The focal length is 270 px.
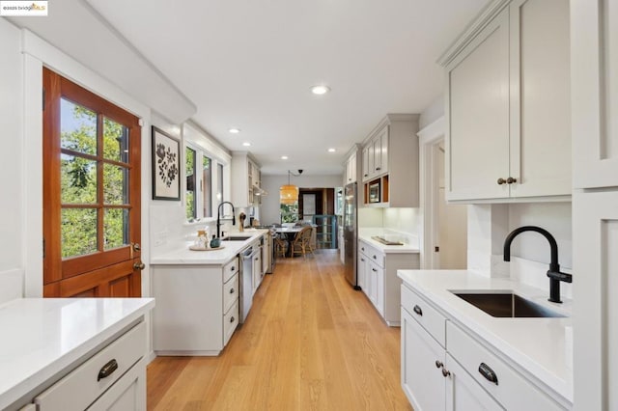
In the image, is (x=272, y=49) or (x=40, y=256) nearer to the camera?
(x=40, y=256)

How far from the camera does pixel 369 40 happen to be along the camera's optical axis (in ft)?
5.54

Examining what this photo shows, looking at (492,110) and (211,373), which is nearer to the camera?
(492,110)

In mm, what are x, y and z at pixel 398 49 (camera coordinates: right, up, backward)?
(588, 1027, -1804)

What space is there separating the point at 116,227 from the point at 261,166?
17.2 ft

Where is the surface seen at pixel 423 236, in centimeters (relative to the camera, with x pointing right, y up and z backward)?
(125, -34, -299)

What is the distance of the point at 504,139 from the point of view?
50.4 inches

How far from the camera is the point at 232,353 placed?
2.49 meters

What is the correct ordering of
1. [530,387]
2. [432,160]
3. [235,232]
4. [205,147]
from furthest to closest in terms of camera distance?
1. [235,232]
2. [205,147]
3. [432,160]
4. [530,387]

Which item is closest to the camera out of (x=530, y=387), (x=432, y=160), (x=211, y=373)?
(x=530, y=387)

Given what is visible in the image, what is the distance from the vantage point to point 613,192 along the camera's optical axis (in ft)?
1.84

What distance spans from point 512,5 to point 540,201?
894 millimetres

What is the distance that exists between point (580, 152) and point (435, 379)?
4.06 ft

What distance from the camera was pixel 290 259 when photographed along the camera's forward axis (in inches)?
277

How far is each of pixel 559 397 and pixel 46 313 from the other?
1.75 meters

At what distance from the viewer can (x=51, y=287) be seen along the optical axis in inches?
56.7

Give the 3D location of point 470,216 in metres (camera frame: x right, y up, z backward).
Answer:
(1.17, -0.08, -1.97)

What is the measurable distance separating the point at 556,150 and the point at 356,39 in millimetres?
1217

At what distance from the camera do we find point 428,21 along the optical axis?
5.02ft

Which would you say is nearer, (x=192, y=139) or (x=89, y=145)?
(x=89, y=145)

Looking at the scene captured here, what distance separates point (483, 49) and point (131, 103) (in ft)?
7.81

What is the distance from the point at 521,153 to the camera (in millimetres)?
1191

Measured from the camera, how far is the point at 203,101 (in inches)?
106
